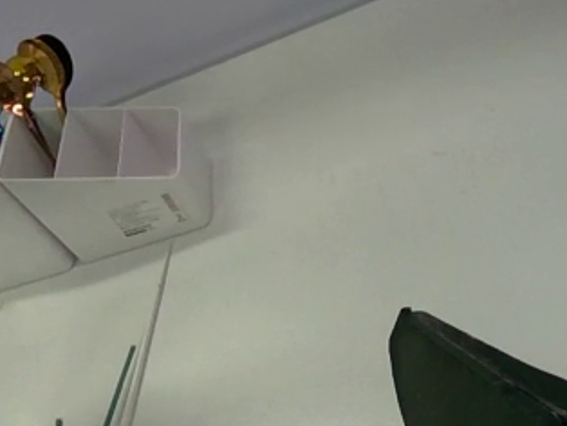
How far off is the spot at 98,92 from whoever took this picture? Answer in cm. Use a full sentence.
The image puts the spot at 98,92 at a depth of 85.5 cm.
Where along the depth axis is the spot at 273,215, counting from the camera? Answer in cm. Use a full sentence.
Along the camera's viewing axis, the spot at 273,215 is 63.0 cm out.
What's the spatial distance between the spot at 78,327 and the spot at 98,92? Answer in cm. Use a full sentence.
The distance of the spot at 78,327 from the spot at 98,92 is about 34.2 cm.
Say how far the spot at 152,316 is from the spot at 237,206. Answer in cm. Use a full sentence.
The actual distance between the spot at 152,316 and the spot at 237,206 is close to 12.8 cm.
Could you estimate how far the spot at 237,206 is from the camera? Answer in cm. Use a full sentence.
The range from the camera to the spot at 237,206 is 65.3 cm.
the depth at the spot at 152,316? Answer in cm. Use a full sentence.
The spot at 152,316 sits 60.3 cm from the camera.
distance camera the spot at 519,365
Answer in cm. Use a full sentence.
The spot at 519,365 sits 11.2 cm from the camera.
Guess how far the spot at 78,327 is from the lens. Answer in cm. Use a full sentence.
The distance from the camera to the spot at 78,327 is 62.7 cm.
